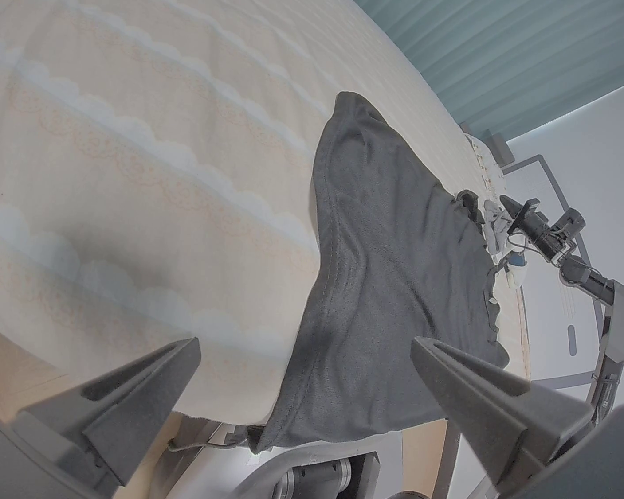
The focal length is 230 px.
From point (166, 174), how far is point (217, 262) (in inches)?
2.20

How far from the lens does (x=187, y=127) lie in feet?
0.395

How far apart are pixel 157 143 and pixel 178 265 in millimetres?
71

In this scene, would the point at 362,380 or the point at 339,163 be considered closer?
the point at 362,380

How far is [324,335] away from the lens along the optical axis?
149 millimetres

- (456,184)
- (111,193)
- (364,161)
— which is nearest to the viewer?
(111,193)

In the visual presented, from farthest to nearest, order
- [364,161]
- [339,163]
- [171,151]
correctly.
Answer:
[364,161], [339,163], [171,151]

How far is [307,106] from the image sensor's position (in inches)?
8.18

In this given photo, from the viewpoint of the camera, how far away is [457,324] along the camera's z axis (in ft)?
0.986

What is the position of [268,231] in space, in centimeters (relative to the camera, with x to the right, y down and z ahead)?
(-2.8, -1.1, 14.6)

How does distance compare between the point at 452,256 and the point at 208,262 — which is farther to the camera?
the point at 452,256

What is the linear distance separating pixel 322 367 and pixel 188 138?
0.169 metres

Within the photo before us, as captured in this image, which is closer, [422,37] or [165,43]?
[165,43]

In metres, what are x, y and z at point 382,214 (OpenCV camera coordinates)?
(0.071, -0.035, 0.228)

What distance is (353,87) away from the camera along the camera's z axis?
0.291 metres

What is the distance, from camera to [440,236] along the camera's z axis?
315 millimetres

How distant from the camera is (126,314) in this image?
0.086 metres

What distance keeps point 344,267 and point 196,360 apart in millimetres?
116

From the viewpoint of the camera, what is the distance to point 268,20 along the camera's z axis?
0.683ft

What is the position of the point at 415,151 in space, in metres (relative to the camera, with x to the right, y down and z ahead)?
(0.191, -0.176, 0.380)

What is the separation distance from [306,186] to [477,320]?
0.418 meters

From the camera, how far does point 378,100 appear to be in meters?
0.340

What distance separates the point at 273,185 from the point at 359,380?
0.158 m
